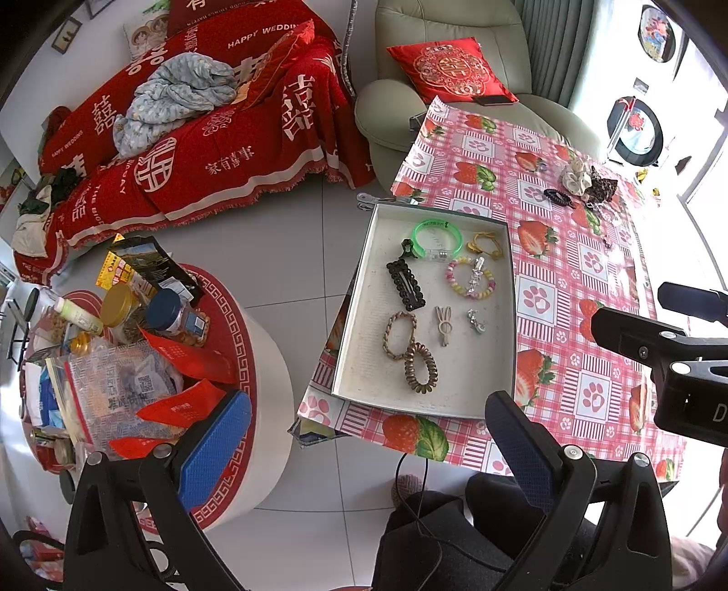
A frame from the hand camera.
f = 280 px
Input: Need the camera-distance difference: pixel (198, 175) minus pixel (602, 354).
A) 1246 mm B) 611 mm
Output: B)
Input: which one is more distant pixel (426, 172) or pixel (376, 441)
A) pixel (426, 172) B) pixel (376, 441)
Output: A)
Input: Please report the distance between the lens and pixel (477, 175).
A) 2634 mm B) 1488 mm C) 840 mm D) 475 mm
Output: D)
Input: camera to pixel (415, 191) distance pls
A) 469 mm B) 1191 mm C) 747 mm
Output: A)
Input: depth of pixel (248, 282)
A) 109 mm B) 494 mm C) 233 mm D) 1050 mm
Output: D)
